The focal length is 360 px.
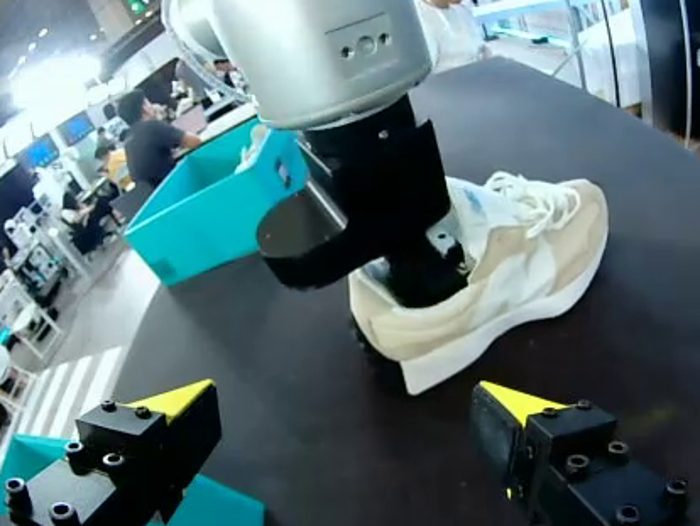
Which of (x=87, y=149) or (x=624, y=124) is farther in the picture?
(x=87, y=149)

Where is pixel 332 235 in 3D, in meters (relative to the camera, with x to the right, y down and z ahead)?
(-0.009, -0.014, 0.186)

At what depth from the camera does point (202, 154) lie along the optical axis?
2.762ft

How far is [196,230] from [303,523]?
1.555ft

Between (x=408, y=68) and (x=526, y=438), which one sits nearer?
(x=526, y=438)

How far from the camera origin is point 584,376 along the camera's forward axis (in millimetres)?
237

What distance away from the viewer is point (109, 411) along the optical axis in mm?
68

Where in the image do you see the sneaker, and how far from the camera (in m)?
(521,251), 0.255 m

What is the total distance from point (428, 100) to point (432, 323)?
2.443 feet

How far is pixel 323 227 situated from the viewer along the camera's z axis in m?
0.194

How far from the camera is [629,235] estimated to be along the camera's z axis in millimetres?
305

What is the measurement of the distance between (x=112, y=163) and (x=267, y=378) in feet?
15.589

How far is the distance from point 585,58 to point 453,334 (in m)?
2.116

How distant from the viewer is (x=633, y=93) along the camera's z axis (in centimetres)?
139.3

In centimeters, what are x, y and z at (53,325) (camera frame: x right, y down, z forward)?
(-326.5, 72.2, 289.7)

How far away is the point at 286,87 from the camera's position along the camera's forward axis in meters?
0.136

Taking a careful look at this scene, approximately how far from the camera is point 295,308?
0.448 m

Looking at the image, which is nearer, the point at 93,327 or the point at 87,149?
the point at 93,327
